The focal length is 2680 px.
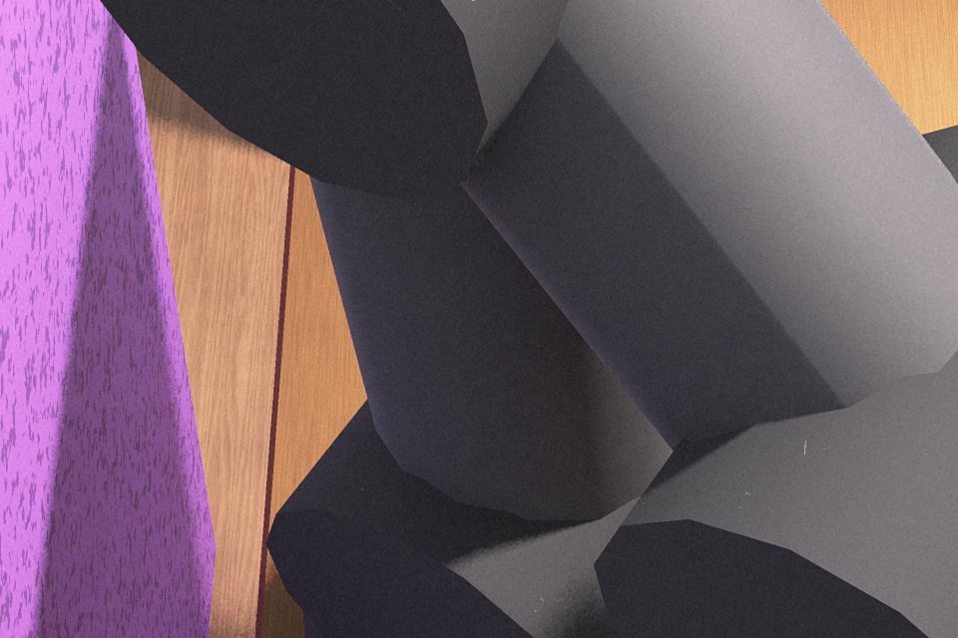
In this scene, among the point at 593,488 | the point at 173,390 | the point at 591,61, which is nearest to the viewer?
the point at 591,61

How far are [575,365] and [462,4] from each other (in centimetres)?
15.9

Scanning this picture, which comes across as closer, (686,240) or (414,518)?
(686,240)

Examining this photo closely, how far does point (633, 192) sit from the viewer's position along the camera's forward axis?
0.496 m

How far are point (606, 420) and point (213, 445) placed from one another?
1.076 m

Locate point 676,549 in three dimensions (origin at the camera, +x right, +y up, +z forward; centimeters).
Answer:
(3.7, -4.4, 51.0)

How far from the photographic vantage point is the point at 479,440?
0.624m

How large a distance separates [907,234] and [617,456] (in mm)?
153

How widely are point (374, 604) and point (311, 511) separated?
3.7 centimetres

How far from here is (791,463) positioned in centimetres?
49.8

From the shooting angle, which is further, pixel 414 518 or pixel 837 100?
pixel 414 518

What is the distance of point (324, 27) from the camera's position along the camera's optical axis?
0.486 meters

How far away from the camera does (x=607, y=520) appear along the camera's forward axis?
656 mm

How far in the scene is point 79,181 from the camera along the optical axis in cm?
106.2

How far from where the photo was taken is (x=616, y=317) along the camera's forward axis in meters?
0.513

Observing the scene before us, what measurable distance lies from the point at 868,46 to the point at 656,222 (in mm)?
421

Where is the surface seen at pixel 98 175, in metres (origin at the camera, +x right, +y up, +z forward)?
(-0.158, 0.059, 1.113)

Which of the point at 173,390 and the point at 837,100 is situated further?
the point at 173,390

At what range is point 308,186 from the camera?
0.867m

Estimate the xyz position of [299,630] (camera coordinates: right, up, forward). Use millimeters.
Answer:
(-52, -91, 785)

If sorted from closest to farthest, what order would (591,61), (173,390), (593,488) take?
(591,61) < (593,488) < (173,390)

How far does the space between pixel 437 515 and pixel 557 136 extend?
17.4 centimetres

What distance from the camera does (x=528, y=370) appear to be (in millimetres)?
600
